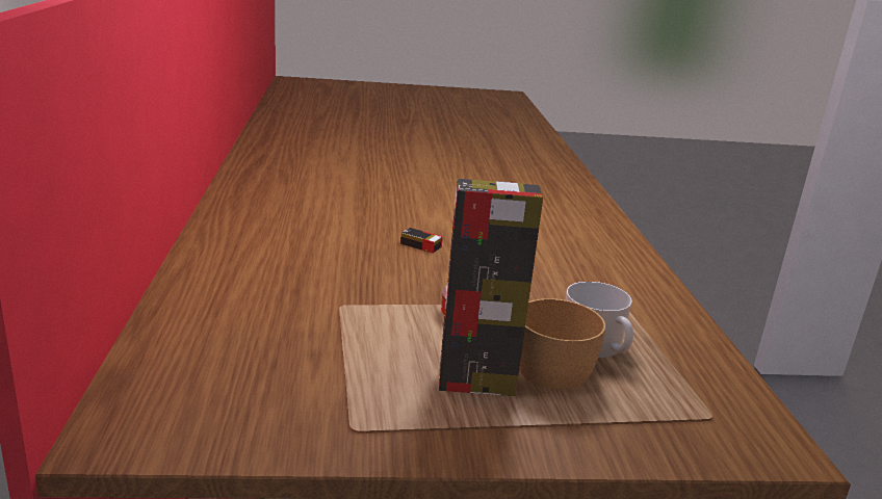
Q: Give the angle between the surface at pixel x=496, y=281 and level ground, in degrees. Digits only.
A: 90
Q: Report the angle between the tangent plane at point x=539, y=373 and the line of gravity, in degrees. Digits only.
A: 13
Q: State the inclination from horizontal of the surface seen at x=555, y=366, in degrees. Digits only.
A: 84
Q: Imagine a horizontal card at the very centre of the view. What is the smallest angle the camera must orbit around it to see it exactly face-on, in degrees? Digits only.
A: 67
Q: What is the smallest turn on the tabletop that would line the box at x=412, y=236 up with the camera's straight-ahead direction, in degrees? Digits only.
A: 64
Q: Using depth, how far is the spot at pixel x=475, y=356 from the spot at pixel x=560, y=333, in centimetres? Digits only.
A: 15.8
